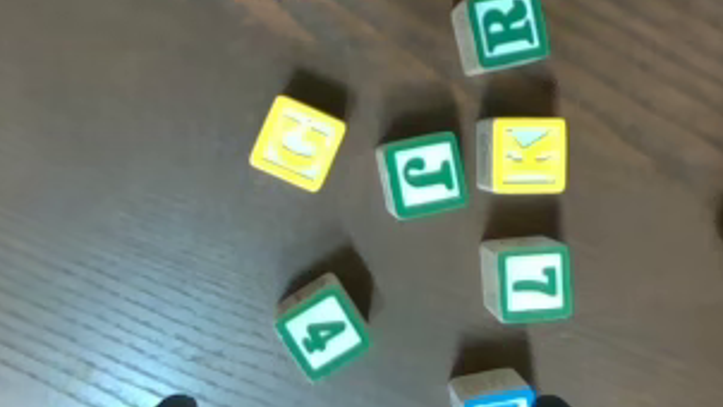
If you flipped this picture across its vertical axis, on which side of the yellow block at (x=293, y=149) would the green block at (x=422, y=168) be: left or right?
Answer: left
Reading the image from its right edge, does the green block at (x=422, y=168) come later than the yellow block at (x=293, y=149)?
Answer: no
